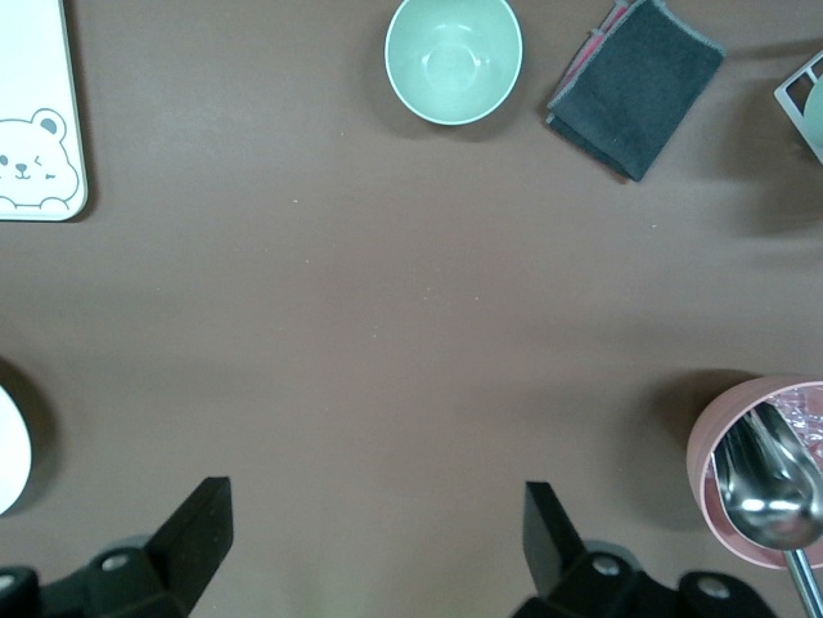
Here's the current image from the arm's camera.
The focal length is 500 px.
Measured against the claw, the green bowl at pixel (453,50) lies right.
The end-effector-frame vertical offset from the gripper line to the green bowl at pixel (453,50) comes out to 27.1 centimetres up.
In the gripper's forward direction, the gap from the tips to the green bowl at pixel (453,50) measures 34.4 centimetres.
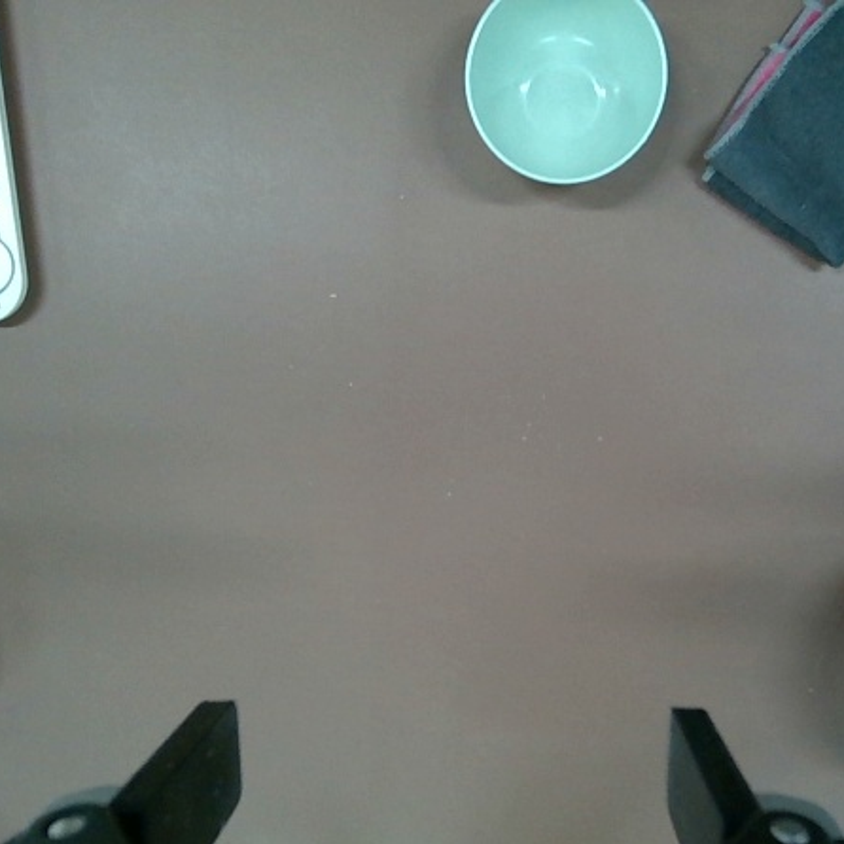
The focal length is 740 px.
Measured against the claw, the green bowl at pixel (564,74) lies right.
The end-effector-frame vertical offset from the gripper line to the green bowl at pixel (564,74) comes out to 27.2 centimetres up.
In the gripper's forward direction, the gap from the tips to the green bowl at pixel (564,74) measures 34.5 centimetres.
